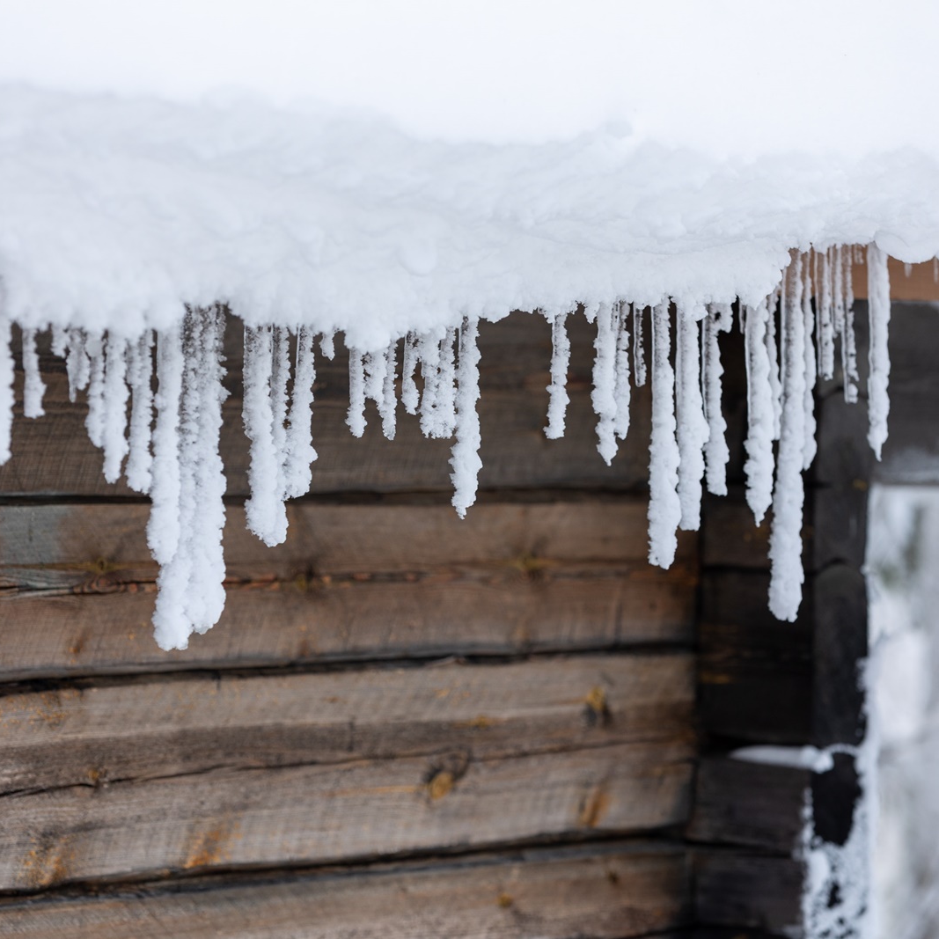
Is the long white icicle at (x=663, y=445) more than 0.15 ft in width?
No.
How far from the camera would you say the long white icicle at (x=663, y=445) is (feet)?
4.1 ft.
